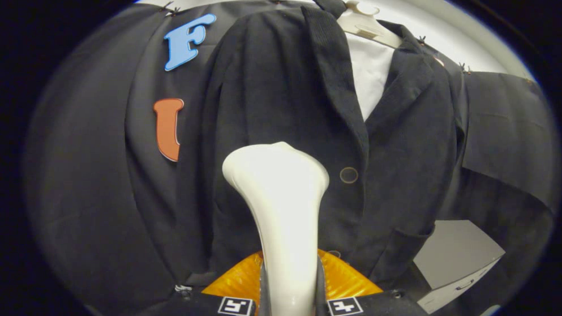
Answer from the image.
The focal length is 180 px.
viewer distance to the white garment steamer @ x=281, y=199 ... 118 mm
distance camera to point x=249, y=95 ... 182 mm
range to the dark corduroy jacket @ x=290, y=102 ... 185 mm
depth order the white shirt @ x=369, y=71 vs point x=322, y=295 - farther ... the white shirt @ x=369, y=71
